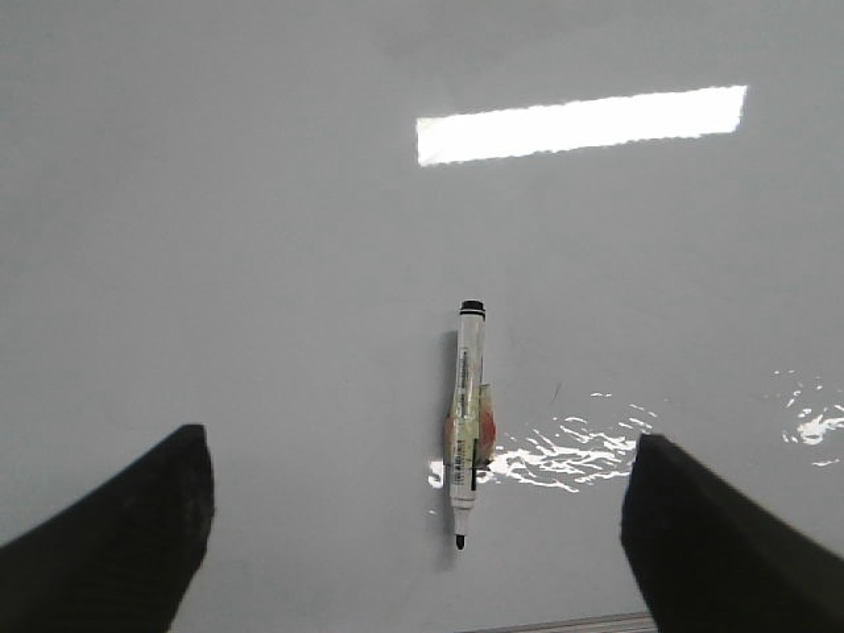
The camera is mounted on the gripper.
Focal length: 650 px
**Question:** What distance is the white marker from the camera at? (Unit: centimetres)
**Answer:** 37.1 cm.

